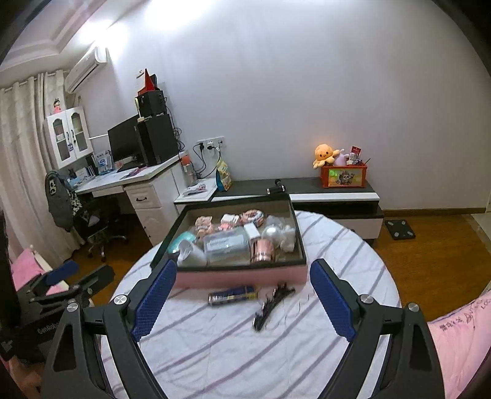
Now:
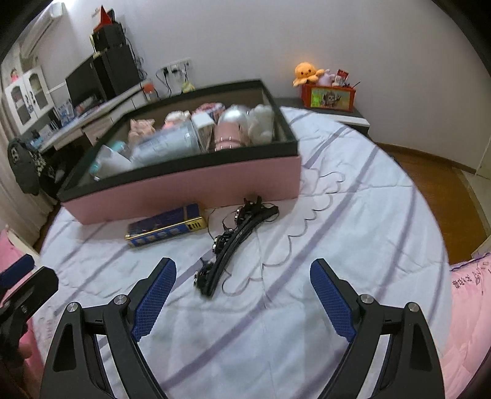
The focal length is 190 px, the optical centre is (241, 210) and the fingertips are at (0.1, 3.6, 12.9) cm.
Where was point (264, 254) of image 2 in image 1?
[286, 311]
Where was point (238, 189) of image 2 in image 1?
[274, 279]
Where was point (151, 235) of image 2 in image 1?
[224, 300]
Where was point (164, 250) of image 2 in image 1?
[233, 309]
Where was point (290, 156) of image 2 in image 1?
[302, 264]
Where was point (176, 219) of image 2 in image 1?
[241, 293]
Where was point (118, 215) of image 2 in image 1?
[196, 286]
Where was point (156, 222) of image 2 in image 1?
[228, 294]
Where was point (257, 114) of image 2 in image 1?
[286, 233]
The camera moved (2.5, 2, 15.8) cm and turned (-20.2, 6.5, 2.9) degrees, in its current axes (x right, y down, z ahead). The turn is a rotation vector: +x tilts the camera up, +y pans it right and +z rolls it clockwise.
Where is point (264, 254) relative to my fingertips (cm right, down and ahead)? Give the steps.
Same point in image 1: (286, 311)
Lens distortion: too large to triangulate
Depth by eye ≈ 14.0 cm
Right of the camera = (x - centre x) × depth / focal length = (264 - 241) × 14.0 / 190 = 1.7 cm
Down from the camera = (y - centre y) × depth / focal length = (254 - 210) × 14.0 / 190 = 3.2 cm
From the fingertips = (right, down, depth) - fingertips = (1.7, 3.2, 14.0) - (0.1, 3.6, 12.9) = (1.6, -0.4, 1.1) cm
Between the fingers? maybe
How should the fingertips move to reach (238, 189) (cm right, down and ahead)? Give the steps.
Same point in image 1: (274, 279)
Lens distortion: too large to triangulate
Depth by eye ≈ 15.9 cm
Right of the camera = (x - centre x) × depth / focal length = (238 - 241) × 15.9 / 190 = -0.3 cm
Down from the camera = (y - centre y) × depth / focal length = (189 - 210) × 15.9 / 190 = -1.8 cm
From the fingertips = (right, down, depth) - fingertips = (-0.3, -1.8, 15.9) - (0.1, 3.6, 12.9) = (-0.4, -5.4, 3.0) cm
Between the fingers? no
